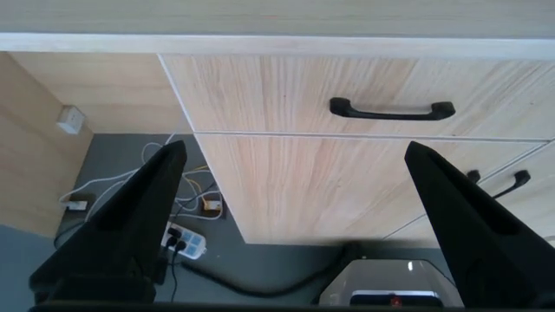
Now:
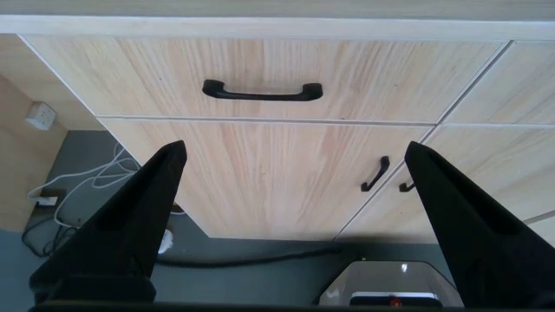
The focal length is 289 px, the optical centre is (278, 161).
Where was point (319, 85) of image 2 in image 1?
[450, 104]
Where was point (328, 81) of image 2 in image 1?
[461, 99]
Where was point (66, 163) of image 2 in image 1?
[94, 167]
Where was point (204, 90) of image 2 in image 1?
[330, 108]
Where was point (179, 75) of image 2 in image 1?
[307, 93]
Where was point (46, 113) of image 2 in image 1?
[76, 117]
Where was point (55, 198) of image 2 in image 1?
[84, 203]
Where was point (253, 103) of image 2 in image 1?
[369, 120]
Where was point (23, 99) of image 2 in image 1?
[55, 102]
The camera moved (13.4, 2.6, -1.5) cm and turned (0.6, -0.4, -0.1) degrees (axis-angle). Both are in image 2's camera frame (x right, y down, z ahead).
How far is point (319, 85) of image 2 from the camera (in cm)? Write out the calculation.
In image 1: (450, 104)
Lens distortion: small
With the camera's turn undone = (450, 104) rotated by (-0.6, 0.4, 0.1) degrees = (452, 107)
Parallax in x = 452 − 319 = 133 px
Pixels from centre = 452 − 278 = 174 px
Depth = (focal length × move right − pixels from centre × move ahead) / parallax = (289 × 13.4 − 174 × (-1.5)) / 133 = (3872.6 − (-261)) / 133 = 4133.6 / 133 = 31.1 cm
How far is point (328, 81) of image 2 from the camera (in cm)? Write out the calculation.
In image 1: (461, 99)
Lens distortion: small
With the camera's turn undone = (461, 99) rotated by (-0.6, 0.4, 0.1) degrees = (464, 102)
Parallax in x = 464 − 328 = 136 px
Pixels from centre = 464 − 278 = 186 px
Depth = (focal length × move right − pixels from centre × move ahead) / parallax = (289 × 13.4 − 186 × (-1.5)) / 136 = (3872.6 − (-279)) / 136 = 4151.6 / 136 = 30.5 cm
